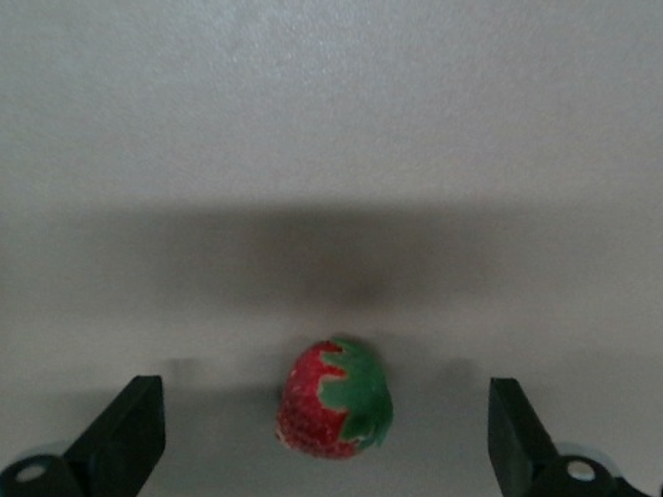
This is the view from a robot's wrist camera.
Sideways, where's the strawberry compared to the fingertips? -> Around 0.004 m to the right.
